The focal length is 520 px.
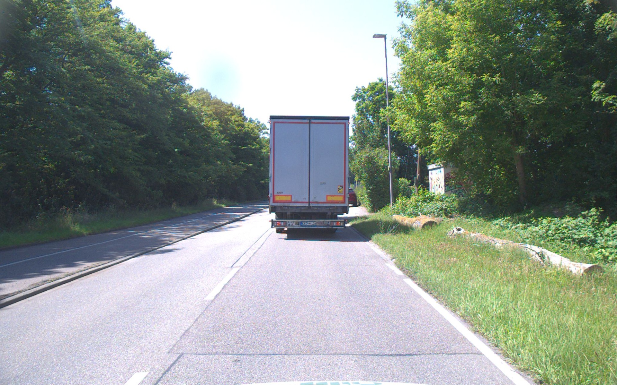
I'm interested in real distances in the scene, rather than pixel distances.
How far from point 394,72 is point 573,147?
6266mm

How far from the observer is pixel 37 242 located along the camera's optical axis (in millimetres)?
17598

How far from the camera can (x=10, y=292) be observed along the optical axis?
29.2 feet

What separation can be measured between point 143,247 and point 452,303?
11.7 m

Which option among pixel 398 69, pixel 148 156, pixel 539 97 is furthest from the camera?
pixel 148 156

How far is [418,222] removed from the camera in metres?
16.4

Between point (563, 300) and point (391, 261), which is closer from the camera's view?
point (563, 300)

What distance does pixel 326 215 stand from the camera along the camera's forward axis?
17.5 metres

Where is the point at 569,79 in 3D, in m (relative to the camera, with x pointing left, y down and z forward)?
(-8.03, -3.30, 16.29)

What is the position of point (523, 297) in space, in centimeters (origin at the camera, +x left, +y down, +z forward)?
(-244, 120, 606)

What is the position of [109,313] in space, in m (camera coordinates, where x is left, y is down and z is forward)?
(2.77, 1.60, 7.03)

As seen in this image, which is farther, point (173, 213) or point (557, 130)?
point (173, 213)

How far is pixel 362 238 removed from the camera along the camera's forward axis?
16.7 meters

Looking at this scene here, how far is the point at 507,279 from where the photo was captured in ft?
22.8

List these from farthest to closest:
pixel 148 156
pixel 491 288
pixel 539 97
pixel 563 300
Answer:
pixel 148 156
pixel 539 97
pixel 491 288
pixel 563 300

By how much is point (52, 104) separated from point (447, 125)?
16.7 meters

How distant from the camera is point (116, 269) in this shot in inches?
465

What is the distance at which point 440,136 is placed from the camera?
1713 cm

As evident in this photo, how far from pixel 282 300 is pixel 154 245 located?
10.7m

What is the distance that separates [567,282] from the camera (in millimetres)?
7214

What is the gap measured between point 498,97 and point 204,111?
34937mm

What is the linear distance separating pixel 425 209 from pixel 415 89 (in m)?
4.24

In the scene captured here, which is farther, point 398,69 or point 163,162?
point 163,162
